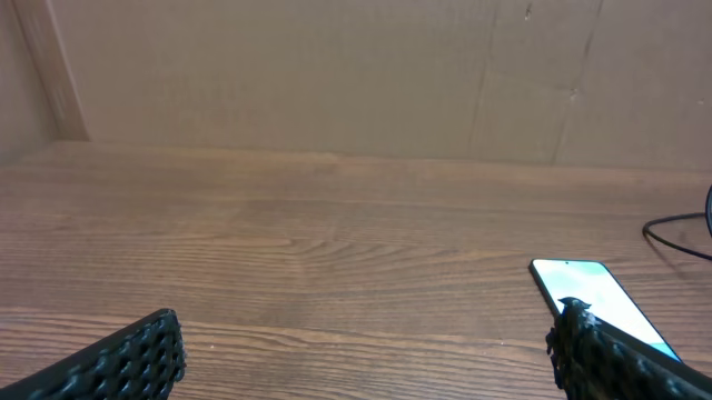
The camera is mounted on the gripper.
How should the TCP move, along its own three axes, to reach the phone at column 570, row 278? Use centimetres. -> Move 20.7 centimetres to the right, 14.8 centimetres down and 20.9 centimetres forward.
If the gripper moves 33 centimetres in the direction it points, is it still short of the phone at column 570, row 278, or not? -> no
